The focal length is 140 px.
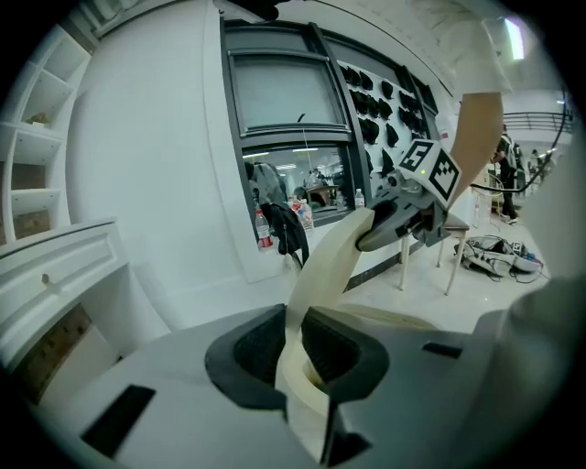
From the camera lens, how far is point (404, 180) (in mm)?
168

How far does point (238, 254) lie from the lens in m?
0.578

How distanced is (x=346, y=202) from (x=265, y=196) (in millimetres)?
723

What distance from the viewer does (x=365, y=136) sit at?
976mm

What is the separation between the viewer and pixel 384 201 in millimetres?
209

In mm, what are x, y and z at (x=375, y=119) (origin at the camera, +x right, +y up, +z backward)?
(864, 1183, -1013)

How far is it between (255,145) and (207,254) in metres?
0.699

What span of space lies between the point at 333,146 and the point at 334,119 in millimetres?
229

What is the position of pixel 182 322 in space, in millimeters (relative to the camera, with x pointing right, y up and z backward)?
(-579, -468, -554)

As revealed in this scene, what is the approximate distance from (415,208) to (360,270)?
2.547 feet

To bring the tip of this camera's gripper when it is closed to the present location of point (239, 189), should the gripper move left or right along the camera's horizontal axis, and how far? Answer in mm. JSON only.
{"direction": "left", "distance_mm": 215}

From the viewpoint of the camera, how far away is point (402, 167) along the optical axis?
0.165 m

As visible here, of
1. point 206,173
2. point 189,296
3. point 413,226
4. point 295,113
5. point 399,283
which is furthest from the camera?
point 295,113

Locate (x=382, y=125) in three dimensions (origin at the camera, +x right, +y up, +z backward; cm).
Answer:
(95.5, 115.0, -104.9)

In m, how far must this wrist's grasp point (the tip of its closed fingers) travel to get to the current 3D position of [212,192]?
0.555

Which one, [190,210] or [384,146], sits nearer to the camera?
[190,210]

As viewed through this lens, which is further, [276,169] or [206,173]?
[276,169]

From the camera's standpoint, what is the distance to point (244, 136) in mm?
713

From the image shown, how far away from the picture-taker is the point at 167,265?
49.5 cm

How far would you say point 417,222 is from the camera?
159 millimetres

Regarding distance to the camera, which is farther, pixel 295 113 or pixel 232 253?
pixel 295 113

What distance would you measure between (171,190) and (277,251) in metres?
0.547

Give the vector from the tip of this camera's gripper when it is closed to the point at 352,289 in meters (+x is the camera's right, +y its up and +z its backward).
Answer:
(0.401, -0.300, -0.715)

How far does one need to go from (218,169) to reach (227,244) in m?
0.313

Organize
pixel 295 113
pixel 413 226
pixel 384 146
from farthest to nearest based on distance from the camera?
pixel 384 146 → pixel 295 113 → pixel 413 226

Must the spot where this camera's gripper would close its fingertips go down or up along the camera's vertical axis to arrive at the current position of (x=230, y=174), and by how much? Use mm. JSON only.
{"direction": "up", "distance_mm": 301}

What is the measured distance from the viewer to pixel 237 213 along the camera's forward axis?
543mm
